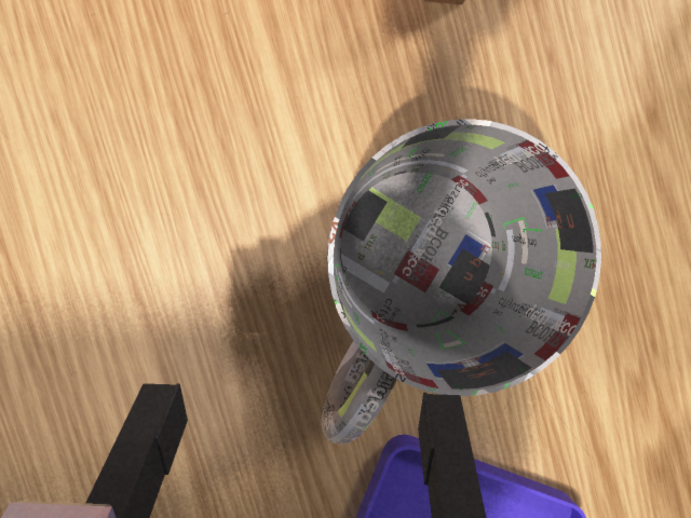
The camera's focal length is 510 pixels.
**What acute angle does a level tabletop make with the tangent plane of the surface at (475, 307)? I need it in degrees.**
81 deg

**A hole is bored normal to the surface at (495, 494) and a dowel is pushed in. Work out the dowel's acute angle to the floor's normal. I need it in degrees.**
0 deg

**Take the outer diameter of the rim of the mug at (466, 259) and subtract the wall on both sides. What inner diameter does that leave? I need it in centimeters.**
7.4 centimeters

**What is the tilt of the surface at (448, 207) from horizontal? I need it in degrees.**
0 deg

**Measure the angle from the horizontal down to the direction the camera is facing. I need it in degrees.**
85 deg

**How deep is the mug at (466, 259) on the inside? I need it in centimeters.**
6.9 centimeters

